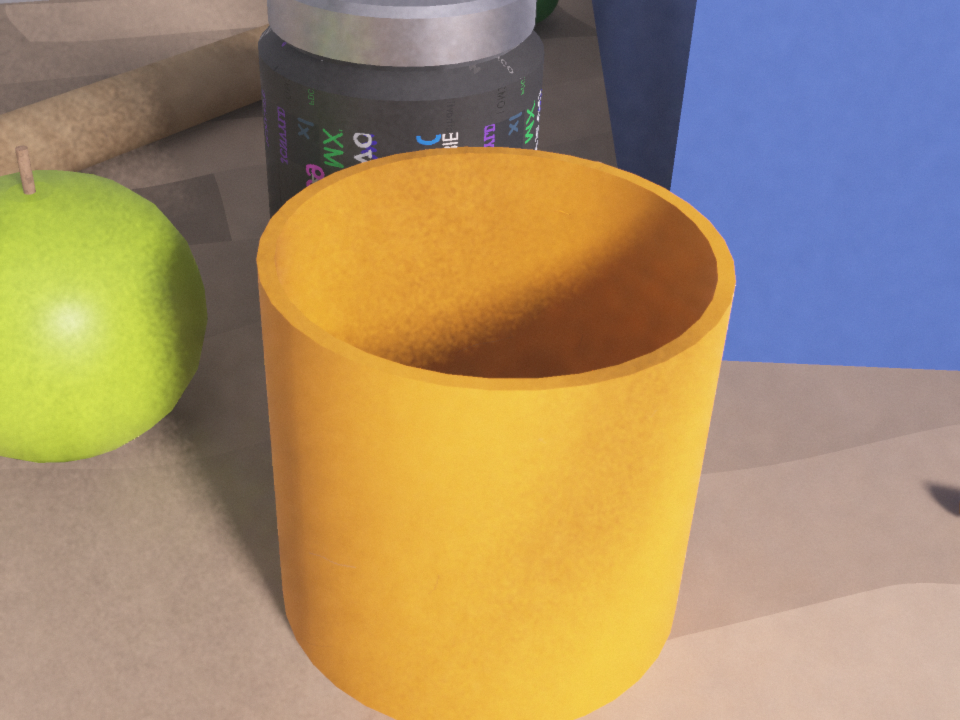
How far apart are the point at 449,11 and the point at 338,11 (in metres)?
0.024

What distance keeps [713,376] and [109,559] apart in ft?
0.444

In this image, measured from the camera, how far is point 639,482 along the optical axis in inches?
7.93

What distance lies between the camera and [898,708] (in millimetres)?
235

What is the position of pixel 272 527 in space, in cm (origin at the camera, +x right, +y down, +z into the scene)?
(-4.6, 3.7, 27.0)

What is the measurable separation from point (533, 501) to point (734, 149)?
134 mm

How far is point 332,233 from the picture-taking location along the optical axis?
0.238m

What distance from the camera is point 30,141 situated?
37.7 centimetres

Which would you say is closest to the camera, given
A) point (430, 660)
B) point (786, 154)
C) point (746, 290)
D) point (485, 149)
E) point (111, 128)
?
point (430, 660)

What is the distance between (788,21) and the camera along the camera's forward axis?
0.903 ft

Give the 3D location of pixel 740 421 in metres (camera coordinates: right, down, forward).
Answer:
(0.065, 0.015, 0.307)

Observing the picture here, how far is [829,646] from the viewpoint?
24.7cm

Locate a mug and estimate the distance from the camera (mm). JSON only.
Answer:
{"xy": [478, 481], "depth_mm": 191}

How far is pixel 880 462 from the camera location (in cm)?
29.6

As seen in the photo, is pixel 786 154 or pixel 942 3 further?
pixel 786 154

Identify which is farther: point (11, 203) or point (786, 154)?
point (786, 154)

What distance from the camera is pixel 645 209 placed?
238 millimetres

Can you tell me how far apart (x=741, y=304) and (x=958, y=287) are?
55mm
